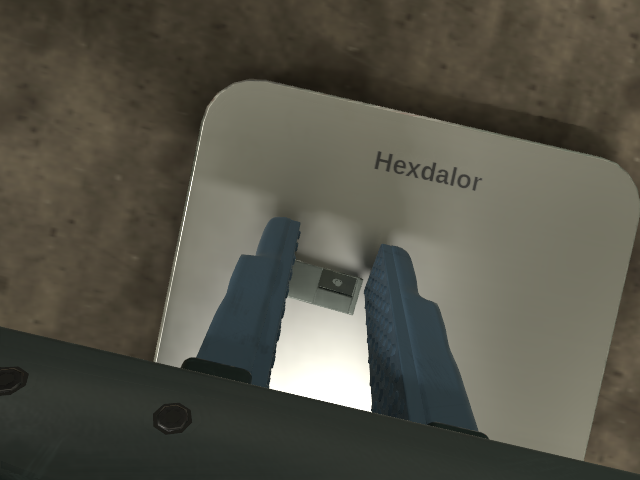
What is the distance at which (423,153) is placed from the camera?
0.164 meters

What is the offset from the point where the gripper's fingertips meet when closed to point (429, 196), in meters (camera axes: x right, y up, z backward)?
(0.036, 0.022, -0.013)

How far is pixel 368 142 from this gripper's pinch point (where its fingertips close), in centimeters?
4.5

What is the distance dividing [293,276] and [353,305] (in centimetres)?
2.4

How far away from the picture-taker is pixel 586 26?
18.4 cm

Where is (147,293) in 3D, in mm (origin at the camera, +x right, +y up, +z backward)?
(-69, -21, -178)

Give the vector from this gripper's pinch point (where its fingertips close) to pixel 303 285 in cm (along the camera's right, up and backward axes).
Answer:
(-1.1, -1.0, -0.7)

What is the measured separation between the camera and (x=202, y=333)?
162 mm

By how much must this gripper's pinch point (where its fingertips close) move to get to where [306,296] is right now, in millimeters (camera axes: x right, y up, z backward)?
(-9, -14, -7)

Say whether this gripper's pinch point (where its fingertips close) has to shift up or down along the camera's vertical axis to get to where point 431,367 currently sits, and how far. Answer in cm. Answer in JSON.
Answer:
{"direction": "down", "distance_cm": 2.2}

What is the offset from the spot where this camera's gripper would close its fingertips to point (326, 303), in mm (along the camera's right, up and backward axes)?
(-2, -17, -8)

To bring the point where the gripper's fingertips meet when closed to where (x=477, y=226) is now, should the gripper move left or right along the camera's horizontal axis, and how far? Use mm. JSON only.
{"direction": "right", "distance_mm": 54}

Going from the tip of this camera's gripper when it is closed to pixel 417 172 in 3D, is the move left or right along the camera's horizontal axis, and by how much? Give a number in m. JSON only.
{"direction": "right", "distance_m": 0.031}

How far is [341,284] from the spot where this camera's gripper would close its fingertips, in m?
0.013

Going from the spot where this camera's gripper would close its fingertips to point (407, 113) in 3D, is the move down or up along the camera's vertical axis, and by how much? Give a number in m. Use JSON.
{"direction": "up", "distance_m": 0.052}

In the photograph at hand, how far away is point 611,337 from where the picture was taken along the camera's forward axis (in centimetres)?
17.2

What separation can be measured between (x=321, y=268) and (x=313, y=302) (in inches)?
0.50

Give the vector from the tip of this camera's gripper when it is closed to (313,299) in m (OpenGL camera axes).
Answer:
(-0.007, -0.016, -0.007)

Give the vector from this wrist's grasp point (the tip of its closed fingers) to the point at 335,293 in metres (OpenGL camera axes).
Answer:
(0.001, -0.014, -0.009)
